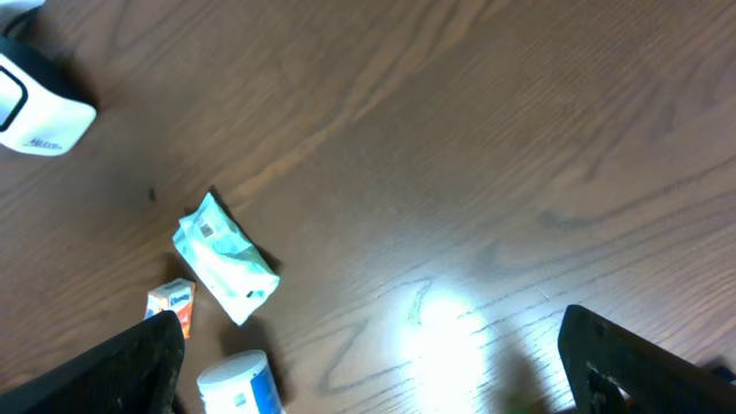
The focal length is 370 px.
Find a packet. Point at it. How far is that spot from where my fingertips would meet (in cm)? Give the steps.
Where the fingertips would meet: at (363, 342), depth ≈ 9.5 cm
Packet: at (221, 254), depth ≈ 41.0 cm
Ahead = object depth − fingertip depth = 41.0 − 9.5 = 31.5 cm
Right of the fingertips ≈ -15.8 cm
Down from the fingertips ≈ 1.9 cm
Distance = √(ahead² + right² + down²) = √(31.5² + (-15.8)² + 1.9²) = 35.3 cm
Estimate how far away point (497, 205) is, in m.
0.363
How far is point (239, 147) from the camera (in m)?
0.414
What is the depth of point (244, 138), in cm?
41.2
